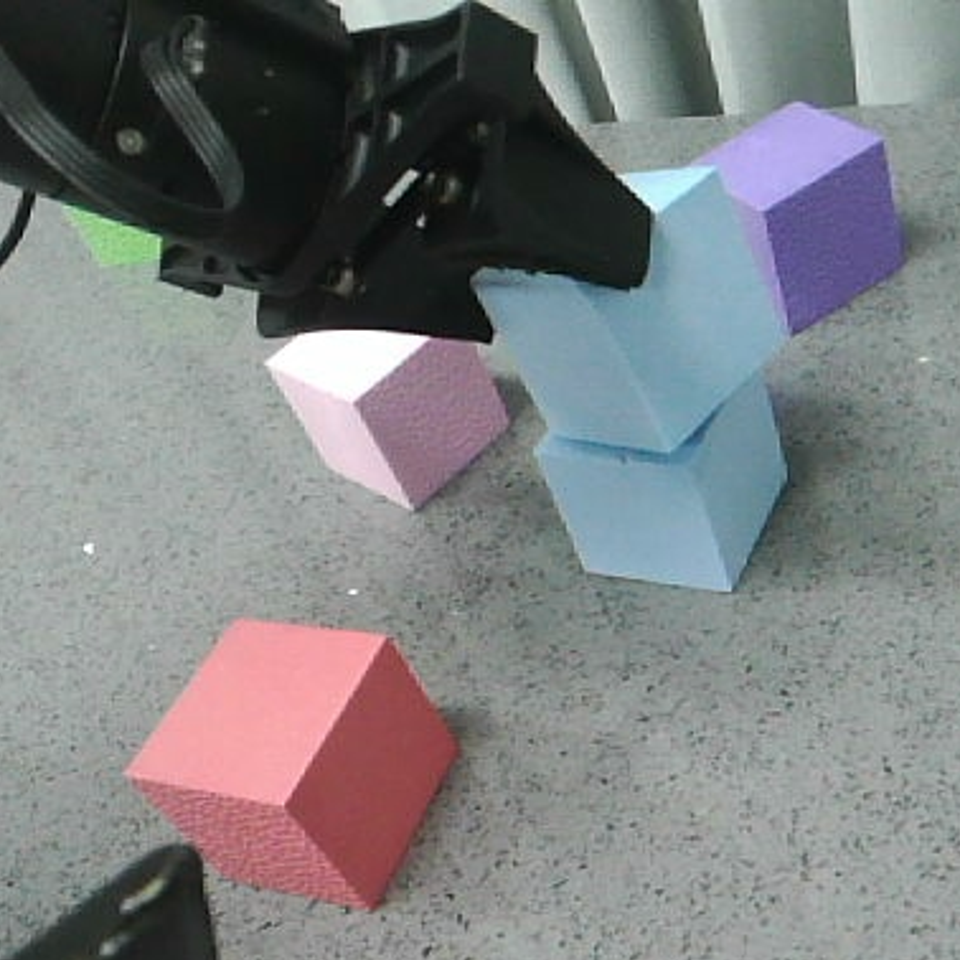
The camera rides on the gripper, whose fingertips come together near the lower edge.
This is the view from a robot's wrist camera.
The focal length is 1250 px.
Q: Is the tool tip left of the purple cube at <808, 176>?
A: Yes.
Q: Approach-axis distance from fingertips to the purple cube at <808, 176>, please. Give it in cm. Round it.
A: 41cm.
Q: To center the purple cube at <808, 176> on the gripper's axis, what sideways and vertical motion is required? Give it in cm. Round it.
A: 7cm to the right, 5cm up.
